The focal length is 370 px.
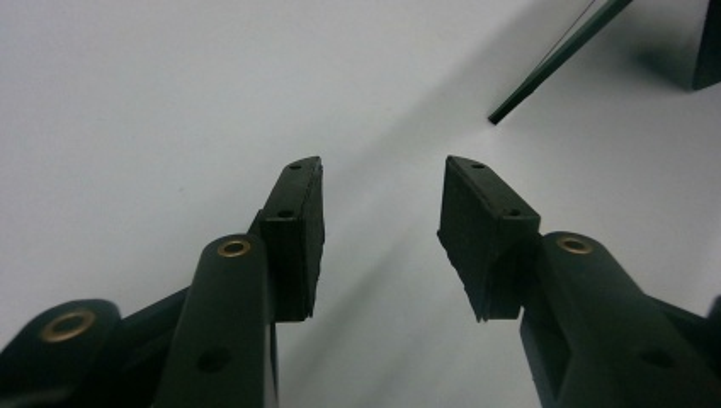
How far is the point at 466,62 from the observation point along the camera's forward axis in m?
0.206

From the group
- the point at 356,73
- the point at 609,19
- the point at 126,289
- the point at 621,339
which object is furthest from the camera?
the point at 609,19

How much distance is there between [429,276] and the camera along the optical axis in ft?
0.475

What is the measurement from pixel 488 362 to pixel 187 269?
116 millimetres

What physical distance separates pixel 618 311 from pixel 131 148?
7.08 inches

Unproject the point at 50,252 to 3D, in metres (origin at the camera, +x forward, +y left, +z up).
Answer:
(0.137, 0.115, -0.018)

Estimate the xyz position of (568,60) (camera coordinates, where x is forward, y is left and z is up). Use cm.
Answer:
(21.5, -12.4, 8.4)

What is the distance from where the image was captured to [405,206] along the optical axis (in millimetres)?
159

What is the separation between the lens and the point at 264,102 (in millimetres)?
180

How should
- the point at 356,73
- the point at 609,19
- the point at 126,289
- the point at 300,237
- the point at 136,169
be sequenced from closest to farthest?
the point at 300,237, the point at 126,289, the point at 136,169, the point at 356,73, the point at 609,19

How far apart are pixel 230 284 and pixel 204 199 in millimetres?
96

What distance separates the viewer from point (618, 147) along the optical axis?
0.186m

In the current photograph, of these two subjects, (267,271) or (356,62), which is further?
(356,62)

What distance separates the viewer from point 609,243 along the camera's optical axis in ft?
0.522

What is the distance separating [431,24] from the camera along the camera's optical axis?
0.220 meters

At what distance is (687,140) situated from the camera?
19.3cm

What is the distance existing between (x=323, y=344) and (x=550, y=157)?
0.137 metres

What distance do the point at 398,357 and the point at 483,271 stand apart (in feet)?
0.199

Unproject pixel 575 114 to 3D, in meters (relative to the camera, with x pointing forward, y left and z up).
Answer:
(0.194, -0.115, 0.047)

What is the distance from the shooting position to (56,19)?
7.71 inches

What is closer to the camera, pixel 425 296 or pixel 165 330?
pixel 165 330

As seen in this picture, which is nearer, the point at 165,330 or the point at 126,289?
the point at 165,330

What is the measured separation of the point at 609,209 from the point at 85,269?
0.219m
